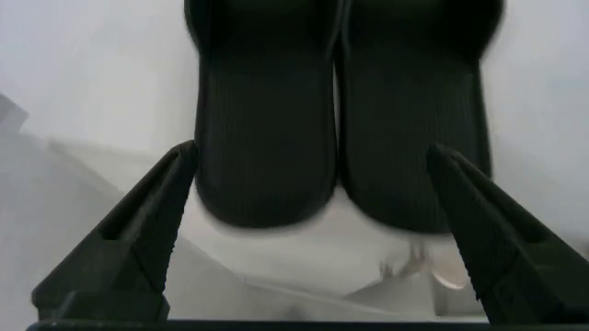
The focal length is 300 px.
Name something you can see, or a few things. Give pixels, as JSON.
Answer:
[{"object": "black slippers", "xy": [267, 119]}]

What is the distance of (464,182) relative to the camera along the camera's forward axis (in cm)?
10.2
